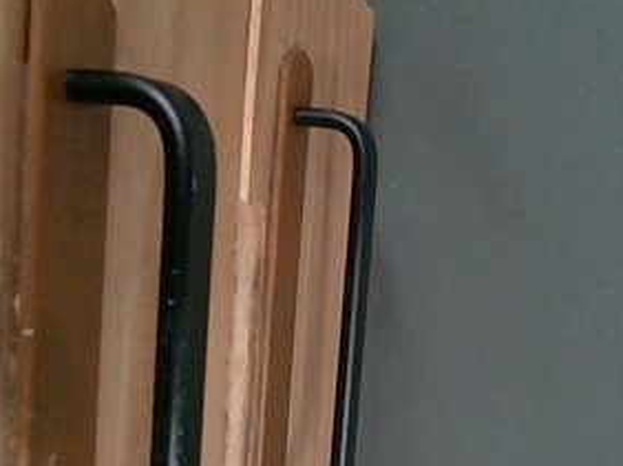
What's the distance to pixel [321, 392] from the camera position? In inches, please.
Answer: 15.2 inches
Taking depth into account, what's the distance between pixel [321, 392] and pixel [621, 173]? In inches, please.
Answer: 7.1 inches
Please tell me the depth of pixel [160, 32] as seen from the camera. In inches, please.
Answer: 9.1 inches
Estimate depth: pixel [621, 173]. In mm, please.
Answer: 409 millimeters
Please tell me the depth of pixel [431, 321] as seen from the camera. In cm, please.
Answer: 44.3 centimeters
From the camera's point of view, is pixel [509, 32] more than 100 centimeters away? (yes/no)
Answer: no
